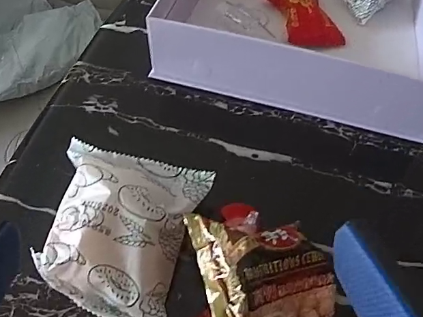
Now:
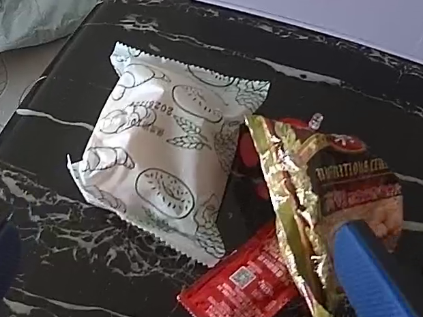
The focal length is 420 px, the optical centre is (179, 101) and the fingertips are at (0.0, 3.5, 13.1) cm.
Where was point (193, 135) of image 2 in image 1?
[137, 234]
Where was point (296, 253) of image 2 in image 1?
out of view
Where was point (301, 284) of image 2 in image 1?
out of view
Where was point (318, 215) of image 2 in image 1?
[246, 310]
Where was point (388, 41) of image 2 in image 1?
[343, 113]
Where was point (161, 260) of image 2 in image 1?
out of view
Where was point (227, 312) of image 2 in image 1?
out of view
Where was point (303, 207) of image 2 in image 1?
[233, 303]
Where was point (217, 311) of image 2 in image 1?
out of view
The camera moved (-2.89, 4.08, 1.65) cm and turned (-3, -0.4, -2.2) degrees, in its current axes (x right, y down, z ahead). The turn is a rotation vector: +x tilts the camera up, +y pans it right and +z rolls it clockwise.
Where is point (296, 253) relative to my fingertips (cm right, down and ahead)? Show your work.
Match in image 1: out of view, so can't triangulate
Estimated depth: about 15.8 cm
Right of the camera: about 4.8 cm
Down from the camera: about 6.2 cm
From the fingertips = (right, down, depth) - fingertips = (4.8, 6.2, 15.8) - (0.0, 3.5, 13.1) = (4.8, 2.7, 2.7) cm
Would closing now pinch that exact spot? no
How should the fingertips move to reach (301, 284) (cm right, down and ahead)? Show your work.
Match in image 1: out of view, so can't triangulate
Estimated depth: about 15.0 cm
Right of the camera: about 4.9 cm
Down from the camera: about 7.3 cm
From the fingertips = (right, down, depth) - fingertips = (4.9, 7.3, 15.0) - (0.0, 3.5, 13.1) = (4.9, 3.8, 1.9) cm
Would closing now pinch that exact spot? no
